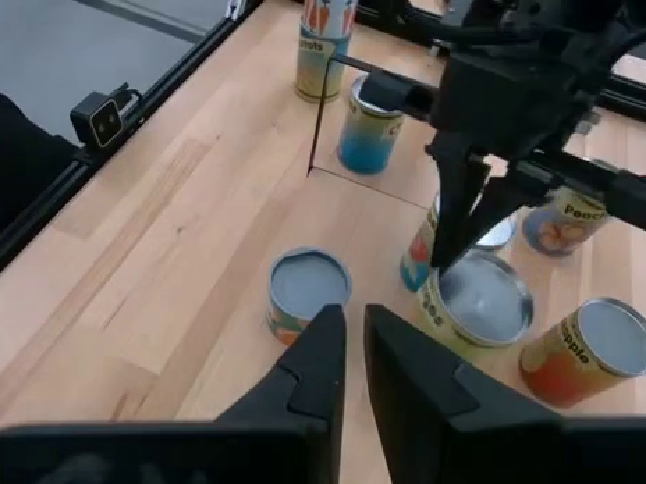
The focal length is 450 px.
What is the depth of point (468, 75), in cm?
22.0
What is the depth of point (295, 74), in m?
0.654
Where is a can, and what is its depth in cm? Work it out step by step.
Pixel: (596, 349)
Edge pixels: (571, 315), (604, 390)
Span in pixels = sqrt((604 - 571)**2 + (390 - 315)**2) = 82 px
Actual span ~ 6.5 cm
Depth = focal length * actual span / span in pixels = 450 * 6.5 / 82 = 35.7 cm
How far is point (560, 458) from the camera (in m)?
0.038
